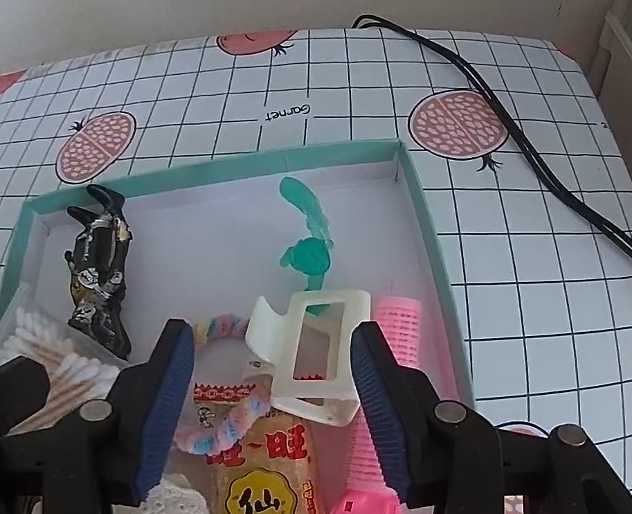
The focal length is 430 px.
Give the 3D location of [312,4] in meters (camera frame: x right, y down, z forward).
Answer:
(0.002, -0.246, 0.367)

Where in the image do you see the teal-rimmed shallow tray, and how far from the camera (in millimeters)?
[421,217], 202 millimeters

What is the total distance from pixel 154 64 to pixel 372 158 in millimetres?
218

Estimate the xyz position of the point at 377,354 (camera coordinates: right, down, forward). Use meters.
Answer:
(0.015, 0.023, 0.100)

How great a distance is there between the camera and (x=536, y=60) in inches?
11.23

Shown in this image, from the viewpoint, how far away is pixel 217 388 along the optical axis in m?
0.181

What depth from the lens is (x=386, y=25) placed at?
31.4 centimetres

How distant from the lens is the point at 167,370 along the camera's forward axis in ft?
0.314

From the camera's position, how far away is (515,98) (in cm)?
26.8

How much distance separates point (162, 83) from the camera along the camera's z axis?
30.5 centimetres

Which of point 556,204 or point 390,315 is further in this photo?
point 556,204

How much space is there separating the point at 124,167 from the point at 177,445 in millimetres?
191

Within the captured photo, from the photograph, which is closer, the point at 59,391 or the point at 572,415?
the point at 59,391

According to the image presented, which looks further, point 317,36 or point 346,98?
point 317,36

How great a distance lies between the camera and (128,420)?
7.6 centimetres

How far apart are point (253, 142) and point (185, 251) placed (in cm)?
8.7

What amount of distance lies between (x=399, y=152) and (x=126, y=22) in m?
0.360

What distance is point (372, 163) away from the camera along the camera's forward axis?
0.228m
